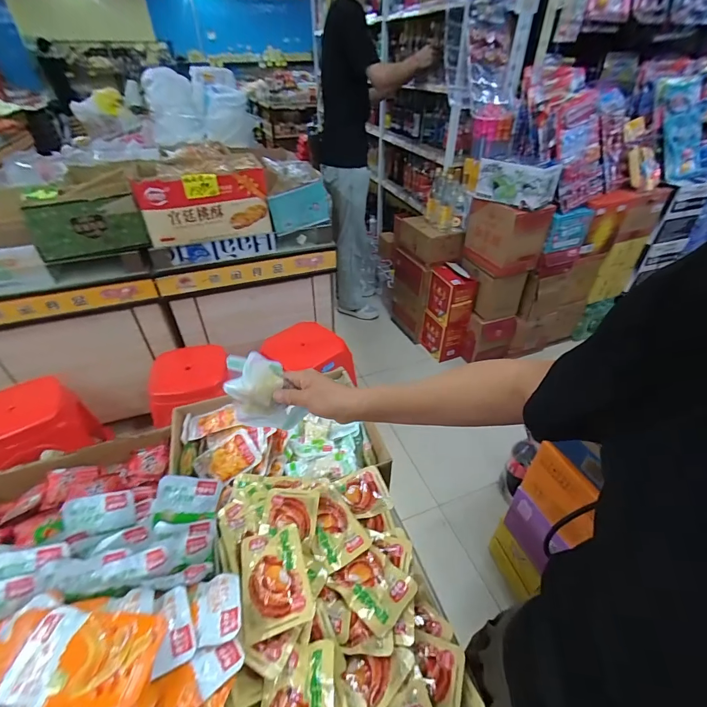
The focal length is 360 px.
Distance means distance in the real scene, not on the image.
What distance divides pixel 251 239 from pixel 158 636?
4.036 feet

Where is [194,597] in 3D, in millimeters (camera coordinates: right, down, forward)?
(-167, 256, 381)

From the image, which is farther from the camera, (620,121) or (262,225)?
(620,121)

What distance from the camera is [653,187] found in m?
1.961

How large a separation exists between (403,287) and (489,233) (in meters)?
0.608

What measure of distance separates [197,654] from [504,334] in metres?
2.005

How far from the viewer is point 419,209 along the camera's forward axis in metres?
2.465

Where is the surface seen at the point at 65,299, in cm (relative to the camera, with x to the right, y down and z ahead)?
(-98.0, -18.5, 123.4)

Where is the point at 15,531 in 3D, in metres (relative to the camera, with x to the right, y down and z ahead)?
(-0.567, 0.299, 0.610)

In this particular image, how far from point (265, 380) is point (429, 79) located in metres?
2.143

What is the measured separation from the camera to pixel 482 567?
136.9cm

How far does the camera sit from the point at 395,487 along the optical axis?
5.481ft

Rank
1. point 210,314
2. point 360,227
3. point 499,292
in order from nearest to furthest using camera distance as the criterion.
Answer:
1. point 210,314
2. point 499,292
3. point 360,227

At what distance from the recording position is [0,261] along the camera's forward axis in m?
1.123

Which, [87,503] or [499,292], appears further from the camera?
[499,292]

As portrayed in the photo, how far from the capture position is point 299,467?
0.640m

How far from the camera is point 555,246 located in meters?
1.790

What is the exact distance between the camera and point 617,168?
1.922 m

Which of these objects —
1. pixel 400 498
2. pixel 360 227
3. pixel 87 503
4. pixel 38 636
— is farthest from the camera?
pixel 360 227

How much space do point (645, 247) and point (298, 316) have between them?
2.109 metres

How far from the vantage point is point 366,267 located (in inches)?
107.62

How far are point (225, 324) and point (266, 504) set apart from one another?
3.759 ft

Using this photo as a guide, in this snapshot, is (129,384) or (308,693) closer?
(308,693)
